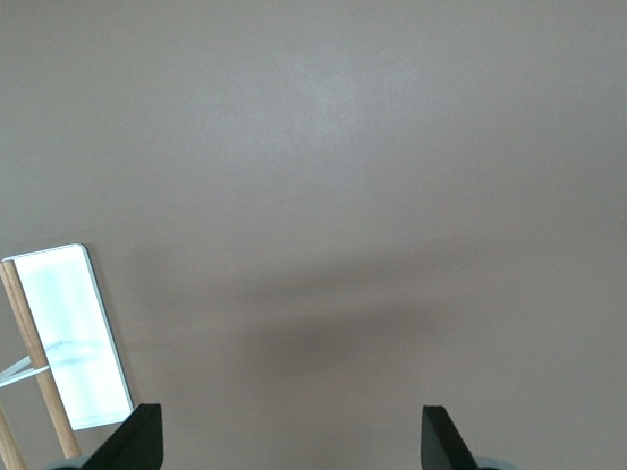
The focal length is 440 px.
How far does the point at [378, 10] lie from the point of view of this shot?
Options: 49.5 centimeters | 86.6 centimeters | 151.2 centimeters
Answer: 49.5 centimeters
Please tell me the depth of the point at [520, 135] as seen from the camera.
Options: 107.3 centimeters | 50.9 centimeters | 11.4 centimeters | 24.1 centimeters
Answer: 50.9 centimeters
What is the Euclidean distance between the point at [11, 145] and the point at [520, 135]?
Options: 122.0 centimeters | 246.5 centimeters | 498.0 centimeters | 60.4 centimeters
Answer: 60.4 centimeters
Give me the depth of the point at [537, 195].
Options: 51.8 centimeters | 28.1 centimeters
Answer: 51.8 centimeters
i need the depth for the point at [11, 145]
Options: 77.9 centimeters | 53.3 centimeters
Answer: 53.3 centimeters
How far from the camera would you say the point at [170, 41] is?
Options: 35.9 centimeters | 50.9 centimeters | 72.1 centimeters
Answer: 50.9 centimeters
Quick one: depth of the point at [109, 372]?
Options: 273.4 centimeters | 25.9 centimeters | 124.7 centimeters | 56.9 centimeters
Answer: 56.9 centimeters
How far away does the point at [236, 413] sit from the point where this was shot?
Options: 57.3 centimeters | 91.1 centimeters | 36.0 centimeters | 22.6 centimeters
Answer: 57.3 centimeters
